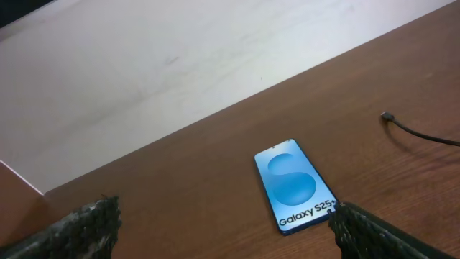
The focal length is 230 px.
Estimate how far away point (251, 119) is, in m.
0.528
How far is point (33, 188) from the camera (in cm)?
66.5
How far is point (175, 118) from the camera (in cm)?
63.2
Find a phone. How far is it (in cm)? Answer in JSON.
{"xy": [302, 198], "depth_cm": 29.3}
